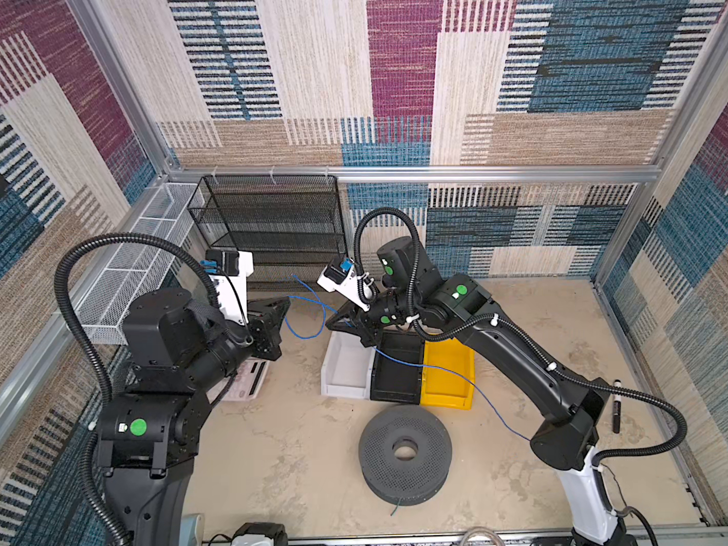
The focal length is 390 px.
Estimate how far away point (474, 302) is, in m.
0.54
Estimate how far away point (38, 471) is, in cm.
60.9
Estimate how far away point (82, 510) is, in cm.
69.0
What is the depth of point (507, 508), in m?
0.81
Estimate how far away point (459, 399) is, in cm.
93.2
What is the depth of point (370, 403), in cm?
94.5
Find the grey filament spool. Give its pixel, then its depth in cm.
(392, 479), 78.4 cm
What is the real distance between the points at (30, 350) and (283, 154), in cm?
63.6
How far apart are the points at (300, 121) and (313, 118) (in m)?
0.03
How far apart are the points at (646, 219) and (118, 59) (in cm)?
127.8
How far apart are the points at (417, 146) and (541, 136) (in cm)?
29.9
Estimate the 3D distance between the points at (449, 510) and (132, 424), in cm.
64.5
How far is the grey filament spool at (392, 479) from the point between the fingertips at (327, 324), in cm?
34.5
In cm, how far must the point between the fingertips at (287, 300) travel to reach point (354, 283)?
10.4
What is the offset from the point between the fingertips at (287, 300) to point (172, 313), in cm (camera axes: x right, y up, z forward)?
-5.4, -2.2, -20.4
